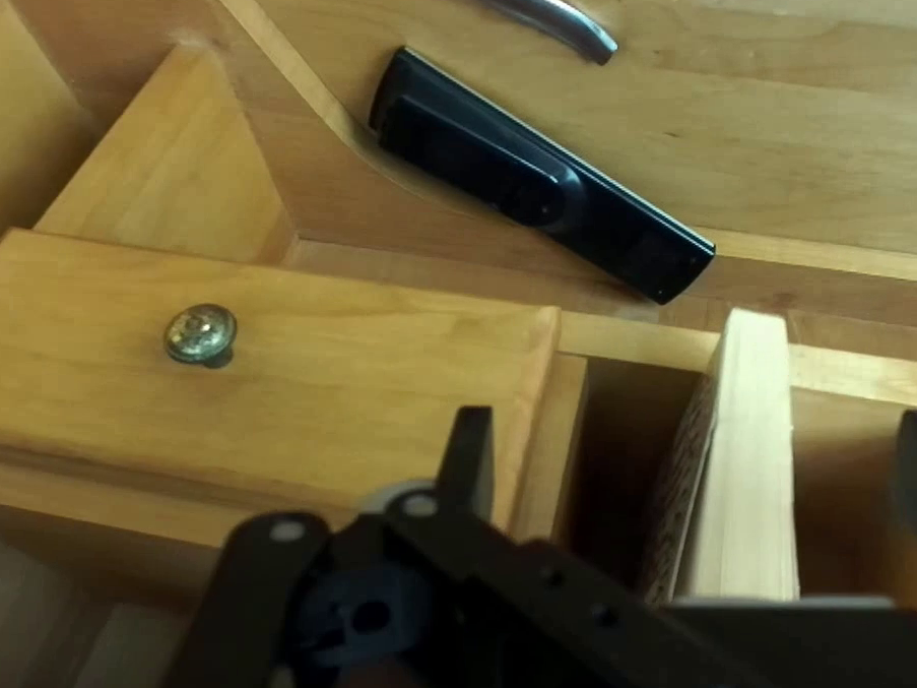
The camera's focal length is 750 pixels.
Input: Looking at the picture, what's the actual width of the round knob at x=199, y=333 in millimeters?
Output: 20 mm.
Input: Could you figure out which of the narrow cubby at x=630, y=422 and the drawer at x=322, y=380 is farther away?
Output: The narrow cubby.
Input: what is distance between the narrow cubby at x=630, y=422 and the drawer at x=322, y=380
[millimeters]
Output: 118 mm.
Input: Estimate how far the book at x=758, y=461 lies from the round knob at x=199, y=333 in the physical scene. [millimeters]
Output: 167 mm.
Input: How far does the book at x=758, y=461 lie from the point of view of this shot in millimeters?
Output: 196 mm.
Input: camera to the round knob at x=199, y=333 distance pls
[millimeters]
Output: 225 mm.
